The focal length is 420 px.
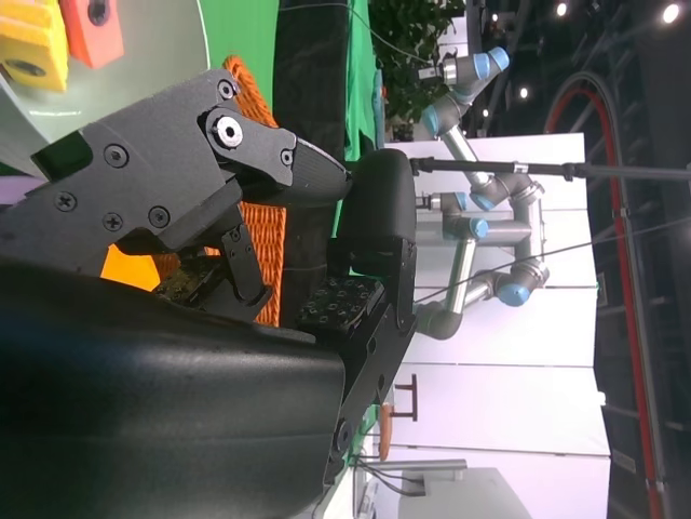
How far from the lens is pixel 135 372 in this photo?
0.214 feet

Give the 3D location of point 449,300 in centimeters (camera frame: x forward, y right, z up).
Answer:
(152.1, 36.4, -15.0)

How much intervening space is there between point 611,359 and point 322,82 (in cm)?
458.8

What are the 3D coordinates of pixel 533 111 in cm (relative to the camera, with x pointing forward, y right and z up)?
(542.8, 240.4, 190.4)

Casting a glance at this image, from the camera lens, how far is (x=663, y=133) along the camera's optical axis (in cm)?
334.4

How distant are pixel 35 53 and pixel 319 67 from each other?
87.2 cm

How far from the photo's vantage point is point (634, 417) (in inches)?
149.73

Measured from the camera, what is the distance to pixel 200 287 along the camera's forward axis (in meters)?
0.151

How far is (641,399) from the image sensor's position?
3.628m

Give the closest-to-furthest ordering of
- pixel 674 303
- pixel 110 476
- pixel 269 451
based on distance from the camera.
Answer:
pixel 110 476
pixel 269 451
pixel 674 303

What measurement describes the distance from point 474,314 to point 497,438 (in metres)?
0.559

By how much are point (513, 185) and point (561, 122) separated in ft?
14.200

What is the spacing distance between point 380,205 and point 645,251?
462.0cm

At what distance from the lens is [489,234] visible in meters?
1.757

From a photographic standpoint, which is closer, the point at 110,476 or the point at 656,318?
the point at 110,476

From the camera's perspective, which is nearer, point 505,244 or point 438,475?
point 438,475

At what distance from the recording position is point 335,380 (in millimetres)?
101

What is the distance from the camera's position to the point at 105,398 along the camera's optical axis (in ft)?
0.204

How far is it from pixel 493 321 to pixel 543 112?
174.11 inches

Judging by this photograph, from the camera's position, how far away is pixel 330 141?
99.0 centimetres

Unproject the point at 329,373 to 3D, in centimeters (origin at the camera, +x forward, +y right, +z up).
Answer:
(10.0, -0.5, -2.7)

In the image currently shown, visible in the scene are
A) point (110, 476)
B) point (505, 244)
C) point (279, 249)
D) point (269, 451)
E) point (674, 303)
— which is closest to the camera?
point (110, 476)

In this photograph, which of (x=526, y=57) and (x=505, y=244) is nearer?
(x=505, y=244)
